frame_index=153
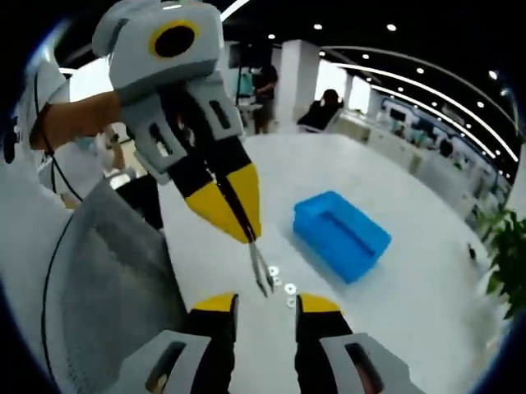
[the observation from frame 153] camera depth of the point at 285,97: 351.8 cm
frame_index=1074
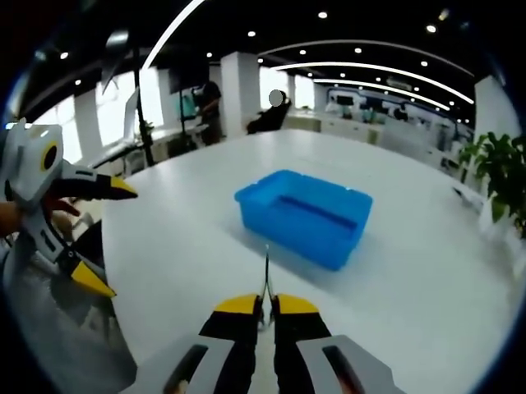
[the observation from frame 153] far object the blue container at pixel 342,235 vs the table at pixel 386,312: the blue container
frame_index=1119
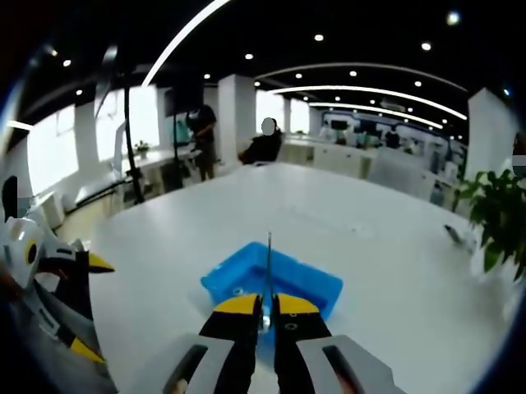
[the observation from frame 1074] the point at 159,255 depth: 21.2 cm
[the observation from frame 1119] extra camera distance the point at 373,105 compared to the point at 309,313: 369.8 cm
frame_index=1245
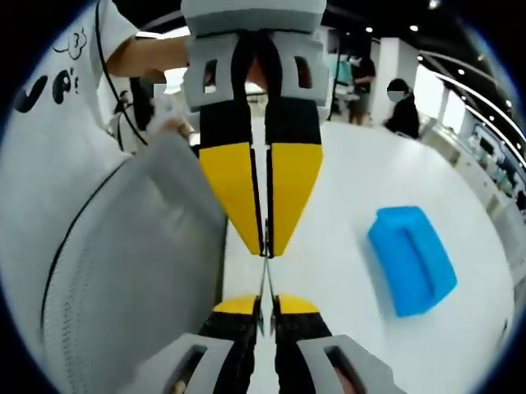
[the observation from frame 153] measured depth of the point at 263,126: 260.9 cm
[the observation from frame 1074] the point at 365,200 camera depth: 22.9 cm
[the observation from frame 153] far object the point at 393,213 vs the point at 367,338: the point at 393,213
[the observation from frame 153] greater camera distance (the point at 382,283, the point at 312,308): the point at 382,283
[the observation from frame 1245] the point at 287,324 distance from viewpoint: 6.8 cm
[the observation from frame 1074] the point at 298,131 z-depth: 103.5 cm
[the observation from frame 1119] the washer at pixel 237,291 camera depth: 26.2 cm
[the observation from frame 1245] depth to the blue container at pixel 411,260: 21.4 cm
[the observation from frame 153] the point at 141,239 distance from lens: 22.7 cm
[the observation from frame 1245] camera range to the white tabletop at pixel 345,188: 33.9 cm
